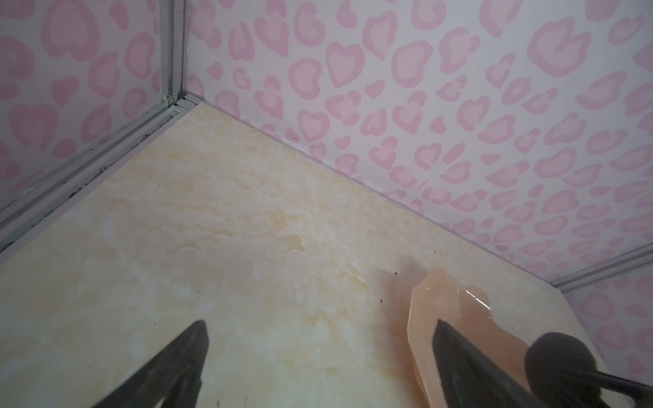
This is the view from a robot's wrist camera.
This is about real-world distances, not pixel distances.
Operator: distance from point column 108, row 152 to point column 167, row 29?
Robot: 226 millimeters
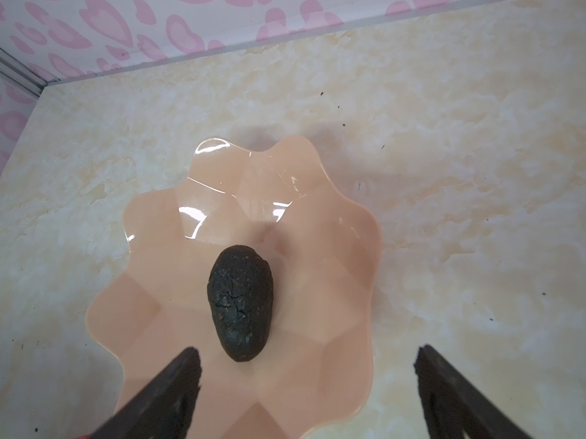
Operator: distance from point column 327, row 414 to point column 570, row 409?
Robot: 168 millimeters
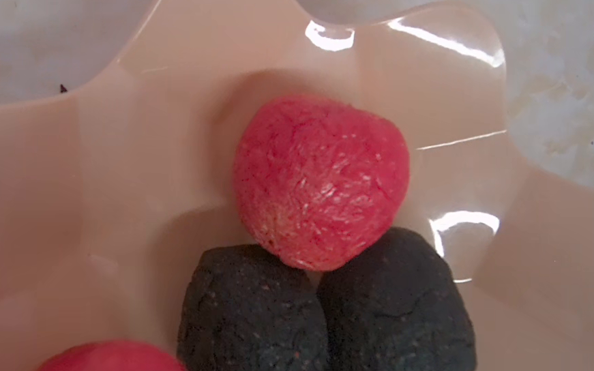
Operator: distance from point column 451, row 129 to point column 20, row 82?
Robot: 174 millimeters
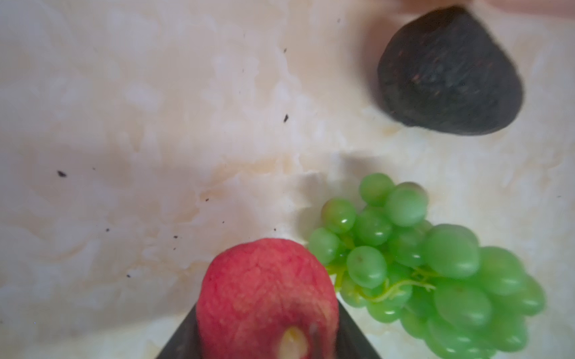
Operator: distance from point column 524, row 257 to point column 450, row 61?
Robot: 197 millimeters
